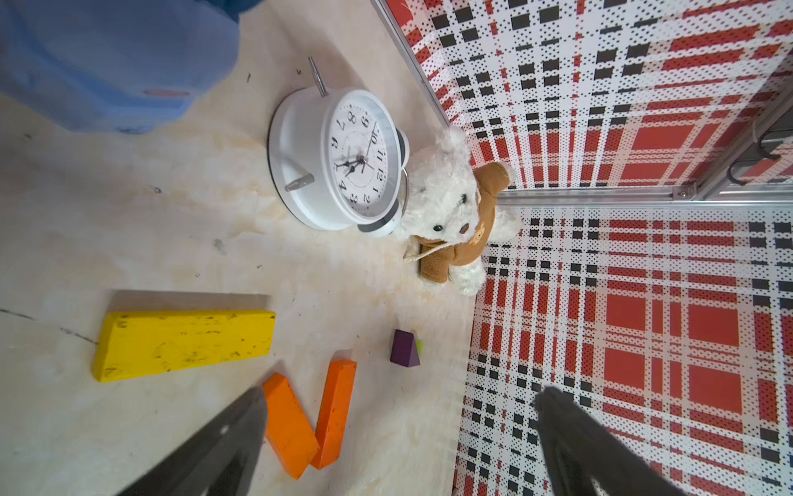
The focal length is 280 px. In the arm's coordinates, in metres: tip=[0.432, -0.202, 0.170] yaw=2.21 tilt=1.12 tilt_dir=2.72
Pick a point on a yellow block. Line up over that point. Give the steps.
Yellow block: at (150, 343)
Going straight down, the gripper lands at: (194, 337)
Error right in the picture ~ -0.020 m
Error up in the picture ~ 0.002 m
Picture right, in the arm's axes = (cos(yaw), sin(yaw)) = (cos(2.21), sin(2.21)) = (-0.597, 0.803)
Picture up, in the arm's axes = (-sin(yaw), cos(yaw)) = (-0.803, -0.597)
Move = error right * picture right + error up * picture up = -0.020 * (-0.597, 0.803) + 0.002 * (-0.803, -0.597) = (0.010, -0.017) m
New position = tip + move = (0.432, -0.202) + (0.010, -0.017) = (0.442, -0.219) m
Length of the move = sqrt(0.010**2 + (-0.017)**2) = 0.01972 m
Lined up before the move (within 0.02 m)? 0.01972 < 0.02, so yes
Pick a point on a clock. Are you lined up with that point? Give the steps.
Clock: at (326, 147)
Going straight down, the gripper lands at: (194, 337)
Error right in the picture ~ 0.060 m
Error up in the picture ~ 0.112 m
Picture right, in the arm's axes = (cos(yaw), sin(yaw)) = (cos(2.21), sin(2.21)) = (-0.597, 0.803)
Picture up, in the arm's axes = (-sin(yaw), cos(yaw)) = (-0.803, -0.597)
Move = error right * picture right + error up * picture up = 0.060 * (-0.597, 0.803) + 0.112 * (-0.803, -0.597) = (-0.126, -0.019) m
New position = tip + move = (0.432, -0.202) + (-0.126, -0.019) = (0.306, -0.221) m
Length of the move = sqrt((-0.126)**2 + (-0.019)**2) = 0.127 m
Lined up (within 0.02 m)? 0.127 >= 0.02, so no
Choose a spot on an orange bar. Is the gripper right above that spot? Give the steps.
Orange bar: at (331, 424)
Going straight down, the gripper lands at: (194, 337)
Error right in the picture ~ 0.122 m
Error up in the picture ~ -0.116 m
Picture right, in the arm's axes = (cos(yaw), sin(yaw)) = (cos(2.21), sin(2.21)) = (-0.597, 0.803)
Picture up, in the arm's axes = (-sin(yaw), cos(yaw)) = (-0.803, -0.597)
Move = error right * picture right + error up * picture up = 0.122 * (-0.597, 0.803) + (-0.116) * (-0.803, -0.597) = (0.020, 0.167) m
New position = tip + move = (0.432, -0.202) + (0.020, 0.167) = (0.452, -0.035) m
Length of the move = sqrt(0.020**2 + 0.167**2) = 0.168 m
Lined up (within 0.02 m)? 0.168 >= 0.02, so no
